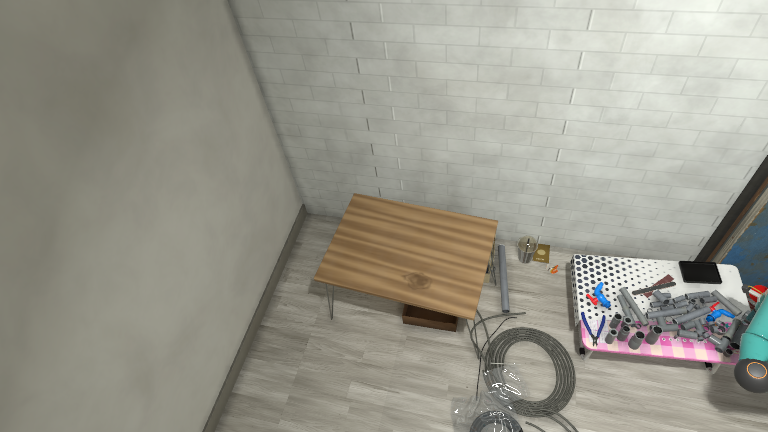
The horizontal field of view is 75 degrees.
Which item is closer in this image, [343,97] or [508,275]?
[343,97]

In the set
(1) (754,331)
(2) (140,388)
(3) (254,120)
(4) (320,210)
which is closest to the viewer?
(1) (754,331)

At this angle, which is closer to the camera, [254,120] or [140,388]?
[140,388]

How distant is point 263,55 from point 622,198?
1.557m

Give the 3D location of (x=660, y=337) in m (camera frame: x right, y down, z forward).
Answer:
(1.008, 0.443, 1.821)

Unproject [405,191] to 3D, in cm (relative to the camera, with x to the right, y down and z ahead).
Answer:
(10.2, -11.6, 237.2)

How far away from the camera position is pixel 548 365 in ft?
6.796

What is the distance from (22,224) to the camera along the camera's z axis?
1125mm

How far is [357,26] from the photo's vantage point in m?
1.728

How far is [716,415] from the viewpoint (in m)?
1.888

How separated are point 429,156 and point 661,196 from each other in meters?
0.945

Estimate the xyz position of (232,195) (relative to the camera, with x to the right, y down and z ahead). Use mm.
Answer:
(-598, -81, 1972)

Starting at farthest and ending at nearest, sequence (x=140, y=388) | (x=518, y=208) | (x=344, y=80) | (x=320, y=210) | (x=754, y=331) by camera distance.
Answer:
(x=320, y=210) > (x=518, y=208) > (x=344, y=80) > (x=140, y=388) > (x=754, y=331)

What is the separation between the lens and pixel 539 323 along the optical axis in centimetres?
218.9

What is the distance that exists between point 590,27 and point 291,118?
122.5cm

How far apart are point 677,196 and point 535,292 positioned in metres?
0.704

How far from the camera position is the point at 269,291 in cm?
238.1

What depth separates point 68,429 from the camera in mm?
1326

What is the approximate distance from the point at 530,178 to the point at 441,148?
1.300 ft

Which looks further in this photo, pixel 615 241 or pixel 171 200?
pixel 615 241

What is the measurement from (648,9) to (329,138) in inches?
50.76

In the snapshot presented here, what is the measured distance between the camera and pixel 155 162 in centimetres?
152.0

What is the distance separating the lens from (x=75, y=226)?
1.265m
